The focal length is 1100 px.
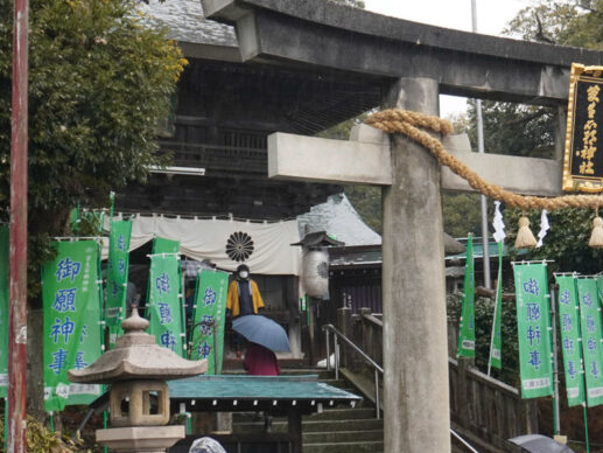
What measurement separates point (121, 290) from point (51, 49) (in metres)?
3.64

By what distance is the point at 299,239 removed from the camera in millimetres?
25769

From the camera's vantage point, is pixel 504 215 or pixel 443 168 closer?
pixel 443 168

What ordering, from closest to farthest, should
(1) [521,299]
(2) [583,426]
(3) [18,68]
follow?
(3) [18,68] < (1) [521,299] < (2) [583,426]

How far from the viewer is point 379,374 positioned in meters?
21.4

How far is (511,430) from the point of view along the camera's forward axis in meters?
19.0

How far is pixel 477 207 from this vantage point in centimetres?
4641

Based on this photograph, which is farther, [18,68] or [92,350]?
[92,350]

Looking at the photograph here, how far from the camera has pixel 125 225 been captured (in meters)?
15.7

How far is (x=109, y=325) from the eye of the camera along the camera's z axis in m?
16.1

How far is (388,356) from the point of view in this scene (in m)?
12.0

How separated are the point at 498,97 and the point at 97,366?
226 inches

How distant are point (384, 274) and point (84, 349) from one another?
444 cm

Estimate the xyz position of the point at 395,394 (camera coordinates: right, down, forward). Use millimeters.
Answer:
(1014, 1794, 11796)

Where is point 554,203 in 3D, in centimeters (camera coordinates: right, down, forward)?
(306, -27, 1320)

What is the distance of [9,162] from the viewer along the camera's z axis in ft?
42.3

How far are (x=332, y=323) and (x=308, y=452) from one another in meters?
6.45

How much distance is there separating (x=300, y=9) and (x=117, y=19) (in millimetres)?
6081

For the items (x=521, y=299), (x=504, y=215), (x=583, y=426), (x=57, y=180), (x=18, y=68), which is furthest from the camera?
(x=504, y=215)

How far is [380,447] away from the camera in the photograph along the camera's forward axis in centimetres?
1913

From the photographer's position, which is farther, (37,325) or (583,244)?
(583,244)

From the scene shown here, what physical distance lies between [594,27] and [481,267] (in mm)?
7707

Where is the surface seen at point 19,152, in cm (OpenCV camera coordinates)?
(-288, -76, 1141)
